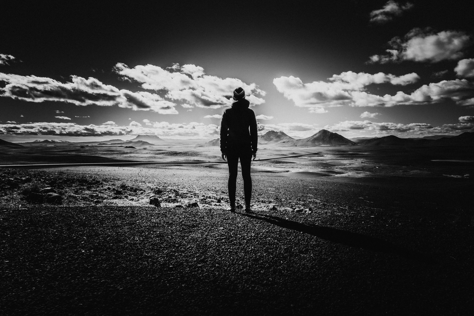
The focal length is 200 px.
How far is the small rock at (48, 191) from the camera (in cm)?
395.1
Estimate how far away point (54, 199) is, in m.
3.537
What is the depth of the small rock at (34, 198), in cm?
350.8
